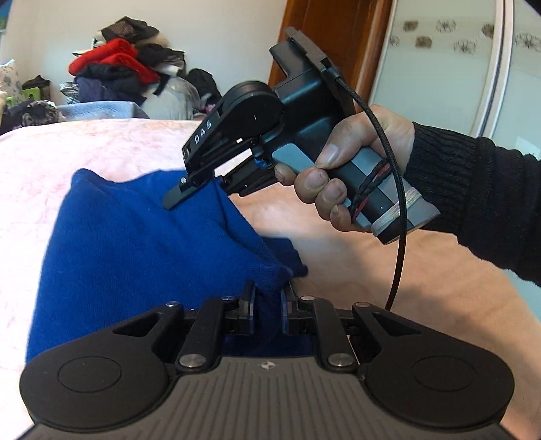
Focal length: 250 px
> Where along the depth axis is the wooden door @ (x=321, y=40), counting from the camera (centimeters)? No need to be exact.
186 centimeters.
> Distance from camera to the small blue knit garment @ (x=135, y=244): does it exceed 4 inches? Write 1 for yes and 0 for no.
1
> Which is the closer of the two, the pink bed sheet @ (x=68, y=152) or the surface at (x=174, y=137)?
I'd say the pink bed sheet @ (x=68, y=152).
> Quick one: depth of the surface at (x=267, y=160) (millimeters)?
Close to 204 millimeters.
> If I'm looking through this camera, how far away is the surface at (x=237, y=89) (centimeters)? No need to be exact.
It's 15 centimeters away.
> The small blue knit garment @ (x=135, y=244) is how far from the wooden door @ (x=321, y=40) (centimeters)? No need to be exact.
Just about 248 centimeters.
